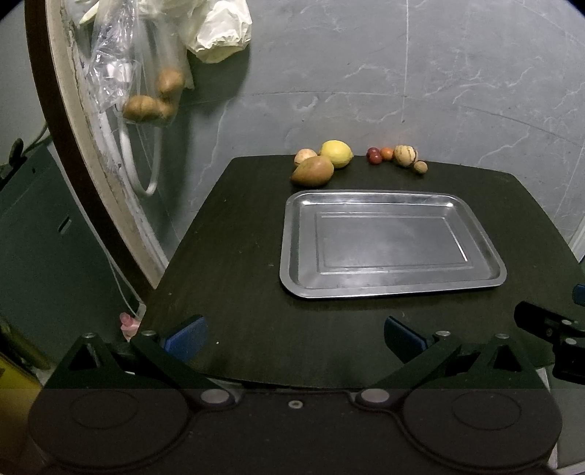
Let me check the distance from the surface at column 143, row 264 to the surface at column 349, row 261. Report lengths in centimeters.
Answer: 60.0
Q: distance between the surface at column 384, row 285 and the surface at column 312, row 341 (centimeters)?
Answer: 10.8
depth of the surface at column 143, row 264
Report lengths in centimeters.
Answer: 67.8
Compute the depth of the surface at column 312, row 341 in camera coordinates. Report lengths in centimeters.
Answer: 26.2
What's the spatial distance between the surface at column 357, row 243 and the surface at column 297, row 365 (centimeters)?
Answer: 18.2
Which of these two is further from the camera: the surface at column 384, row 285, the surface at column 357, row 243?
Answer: surface at column 357, row 243
